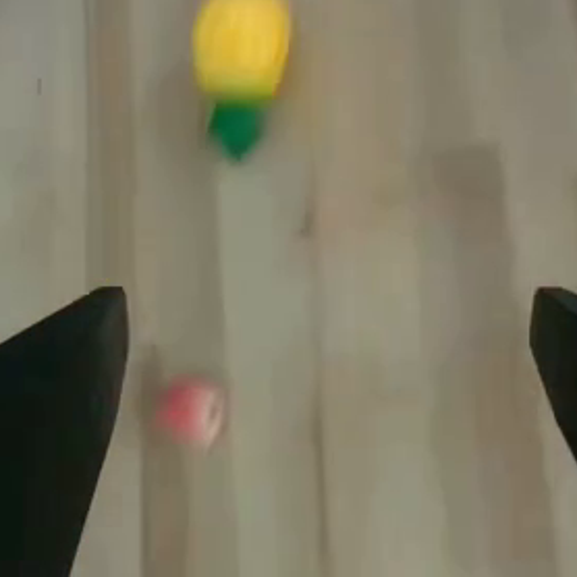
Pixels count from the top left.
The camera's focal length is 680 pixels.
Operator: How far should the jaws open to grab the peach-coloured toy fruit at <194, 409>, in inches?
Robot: I'd put it at 1.2 in.
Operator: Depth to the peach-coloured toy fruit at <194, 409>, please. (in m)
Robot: 0.301 m, roughly.
